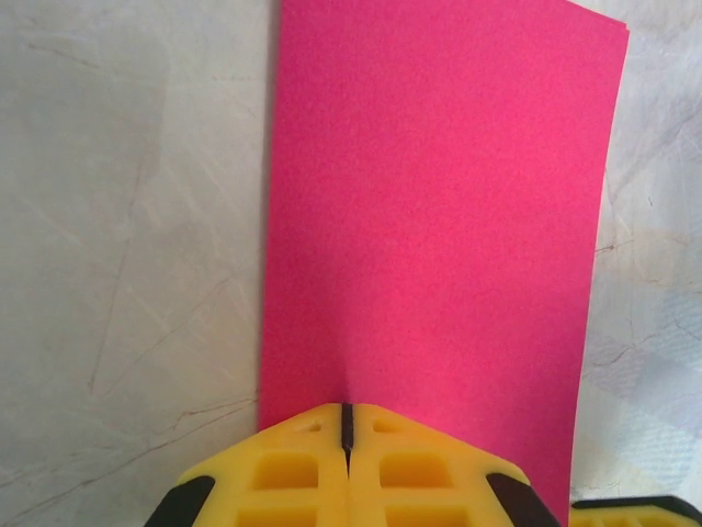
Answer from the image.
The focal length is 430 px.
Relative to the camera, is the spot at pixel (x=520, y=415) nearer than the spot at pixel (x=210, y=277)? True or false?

False.

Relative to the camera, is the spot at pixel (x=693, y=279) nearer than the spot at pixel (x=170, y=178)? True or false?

False.

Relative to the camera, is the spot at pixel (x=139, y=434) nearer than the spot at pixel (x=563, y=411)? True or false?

True.

